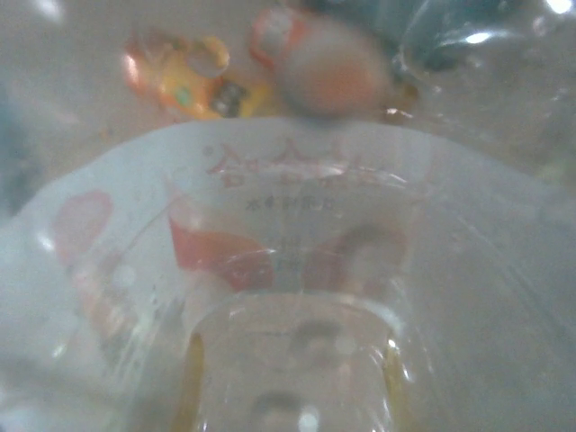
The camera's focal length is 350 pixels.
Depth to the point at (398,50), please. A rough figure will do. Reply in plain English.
Looks like 31 cm.
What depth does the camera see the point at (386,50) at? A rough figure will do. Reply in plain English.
I'd estimate 31 cm.
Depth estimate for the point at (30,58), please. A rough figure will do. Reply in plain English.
The camera is 34 cm from the point at (30,58).
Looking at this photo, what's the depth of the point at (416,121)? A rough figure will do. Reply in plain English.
Looks like 34 cm.
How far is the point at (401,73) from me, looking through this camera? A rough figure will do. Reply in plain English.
About 33 cm from the camera.
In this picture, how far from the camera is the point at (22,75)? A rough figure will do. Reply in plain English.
34 cm from the camera.
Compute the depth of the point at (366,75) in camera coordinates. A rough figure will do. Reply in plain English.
Close to 32 cm.
